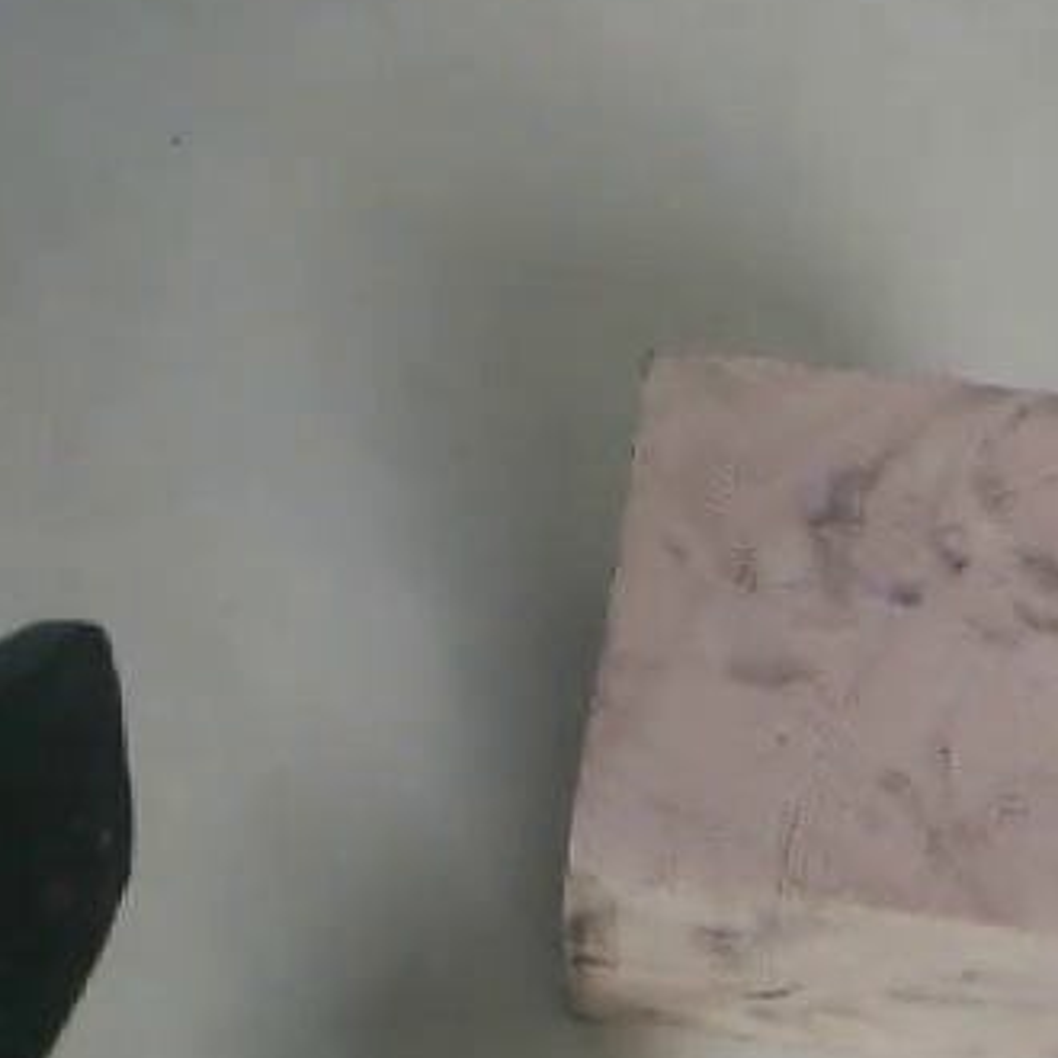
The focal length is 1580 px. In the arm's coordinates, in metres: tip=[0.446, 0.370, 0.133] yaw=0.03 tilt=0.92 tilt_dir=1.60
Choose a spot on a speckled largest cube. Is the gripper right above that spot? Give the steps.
Speckled largest cube: pixel (886, 655)
Spot straight below the gripper: (727, 965)
Offset right in the image ≈ 0.020 m
Offset up in the image ≈ 0.034 m
Image right, in the arm's axes = (cos(yaw), sin(yaw)) = (cos(0.03), sin(0.03)) = (1.000, 0.030)
Image up, in the arm's axes = (-sin(yaw), cos(yaw)) = (-0.030, 1.000)
Move = offset right · image right + offset up · image up = 0.020 · (1.000, 0.030) + 0.034 · (-0.030, 1.000) = (0.019, 0.035) m
Target = tip + move = (0.446, 0.370) + (0.019, 0.035) = (0.465, 0.405) m
Length of the move = √(0.019² + 0.035²) = 0.040 m
Lined up (within 0.02 m)? 0.040 ≥ 0.02, so no
